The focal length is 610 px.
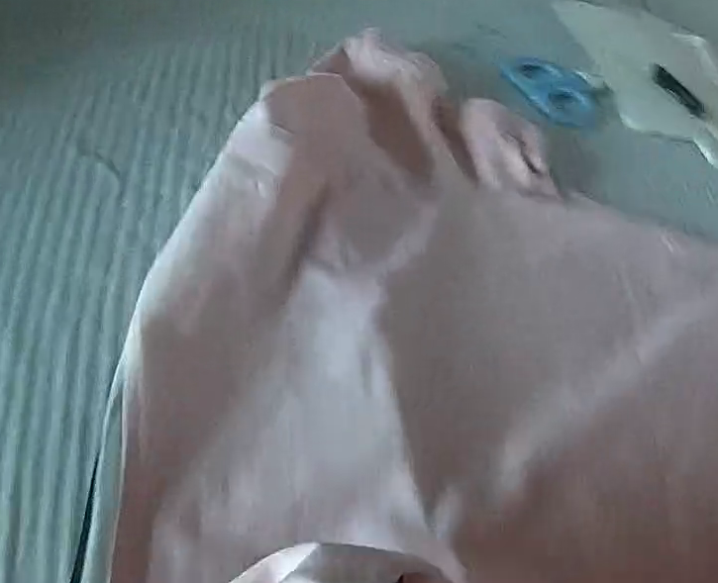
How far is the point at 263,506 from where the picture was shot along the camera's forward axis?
21.0 cm

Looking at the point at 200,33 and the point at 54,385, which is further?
the point at 200,33

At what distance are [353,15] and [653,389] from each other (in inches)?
12.29

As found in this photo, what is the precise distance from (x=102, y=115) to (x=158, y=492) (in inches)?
8.55

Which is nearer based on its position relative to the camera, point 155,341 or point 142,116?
point 155,341

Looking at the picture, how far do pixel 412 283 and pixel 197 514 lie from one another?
0.135 meters

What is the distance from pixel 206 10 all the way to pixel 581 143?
0.864 feet

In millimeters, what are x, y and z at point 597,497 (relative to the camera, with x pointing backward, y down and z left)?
(-244, 86, -106)

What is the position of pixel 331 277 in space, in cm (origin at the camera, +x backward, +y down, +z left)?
(-26.7, -0.6, 1.2)

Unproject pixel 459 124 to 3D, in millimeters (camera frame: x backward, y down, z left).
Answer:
(-348, -99, -57)

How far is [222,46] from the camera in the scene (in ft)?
1.193

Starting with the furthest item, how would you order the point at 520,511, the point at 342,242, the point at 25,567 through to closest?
the point at 342,242 → the point at 520,511 → the point at 25,567

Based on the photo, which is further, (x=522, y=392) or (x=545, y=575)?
(x=522, y=392)

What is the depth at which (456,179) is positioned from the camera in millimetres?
319

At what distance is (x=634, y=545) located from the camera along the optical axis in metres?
0.236

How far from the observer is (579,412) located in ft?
0.859

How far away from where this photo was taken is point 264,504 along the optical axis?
0.210 metres

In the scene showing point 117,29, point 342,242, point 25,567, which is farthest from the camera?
point 117,29

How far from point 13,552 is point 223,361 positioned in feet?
0.374

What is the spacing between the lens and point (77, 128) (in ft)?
1.012

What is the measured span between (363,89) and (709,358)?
243mm

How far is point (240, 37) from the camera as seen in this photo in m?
0.372

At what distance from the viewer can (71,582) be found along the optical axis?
7.58 inches
